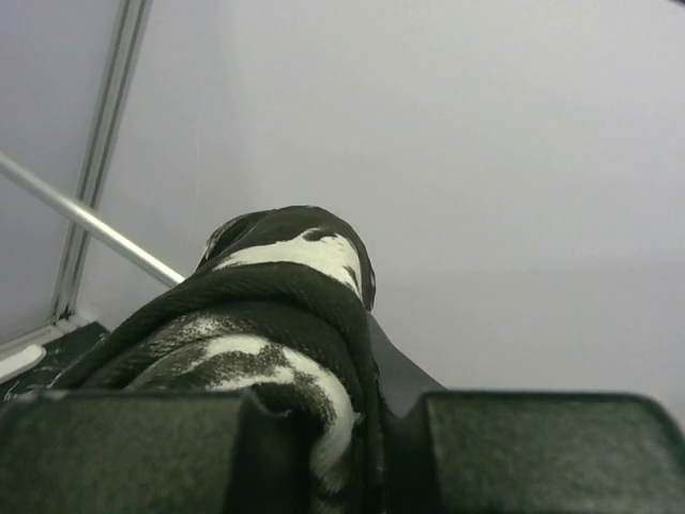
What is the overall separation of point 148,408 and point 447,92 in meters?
0.609

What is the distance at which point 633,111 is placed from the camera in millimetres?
506

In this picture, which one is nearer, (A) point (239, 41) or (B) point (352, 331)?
(B) point (352, 331)

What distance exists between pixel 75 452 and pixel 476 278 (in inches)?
25.04

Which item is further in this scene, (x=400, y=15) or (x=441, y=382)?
(x=441, y=382)

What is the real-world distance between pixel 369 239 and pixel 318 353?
0.584 metres

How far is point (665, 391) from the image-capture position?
0.587m

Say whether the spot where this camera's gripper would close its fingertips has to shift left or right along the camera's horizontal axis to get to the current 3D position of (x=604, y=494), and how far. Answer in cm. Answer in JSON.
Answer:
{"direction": "right", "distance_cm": 2.0}

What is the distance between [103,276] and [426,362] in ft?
2.242

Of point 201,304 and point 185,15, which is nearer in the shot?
point 201,304

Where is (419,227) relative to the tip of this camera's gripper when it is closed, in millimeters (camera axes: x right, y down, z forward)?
(111, -71, 486)

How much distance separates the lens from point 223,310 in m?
0.086

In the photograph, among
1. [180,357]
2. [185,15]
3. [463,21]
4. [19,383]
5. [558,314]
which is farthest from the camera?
[19,383]

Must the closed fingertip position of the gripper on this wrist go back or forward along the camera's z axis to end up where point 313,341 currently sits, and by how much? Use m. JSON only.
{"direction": "back", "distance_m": 0.062}

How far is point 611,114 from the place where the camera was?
514 millimetres

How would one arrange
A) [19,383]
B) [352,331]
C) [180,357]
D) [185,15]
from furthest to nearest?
[19,383] → [185,15] → [352,331] → [180,357]

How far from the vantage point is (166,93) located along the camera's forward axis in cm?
71.1

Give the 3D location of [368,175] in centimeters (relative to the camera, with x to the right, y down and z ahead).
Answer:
(3.3, -13.2, 63.8)

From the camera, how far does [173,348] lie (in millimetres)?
77

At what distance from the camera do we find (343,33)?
59.4 centimetres

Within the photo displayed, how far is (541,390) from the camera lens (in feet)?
2.105

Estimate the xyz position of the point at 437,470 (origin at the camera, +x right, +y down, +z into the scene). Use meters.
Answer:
(0.007, 0.017, 0.034)

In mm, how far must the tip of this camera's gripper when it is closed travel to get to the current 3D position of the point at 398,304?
542

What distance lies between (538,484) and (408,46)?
0.628 meters

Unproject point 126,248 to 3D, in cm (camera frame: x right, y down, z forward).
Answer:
(-21.3, -1.2, 40.3)

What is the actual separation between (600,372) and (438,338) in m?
0.238

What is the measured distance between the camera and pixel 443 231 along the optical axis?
0.626 m
